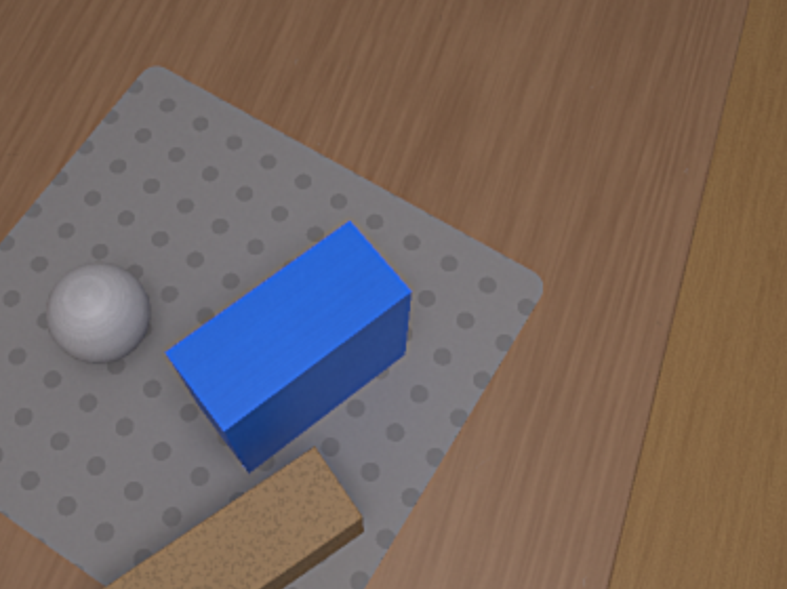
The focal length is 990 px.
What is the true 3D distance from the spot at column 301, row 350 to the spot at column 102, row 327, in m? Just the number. 0.14
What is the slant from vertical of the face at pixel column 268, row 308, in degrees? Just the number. 90
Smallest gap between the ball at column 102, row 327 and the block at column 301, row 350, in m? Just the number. 0.05
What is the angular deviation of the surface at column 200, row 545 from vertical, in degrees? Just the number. 90
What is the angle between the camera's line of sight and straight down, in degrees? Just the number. 21
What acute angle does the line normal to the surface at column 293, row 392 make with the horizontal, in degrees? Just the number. 1
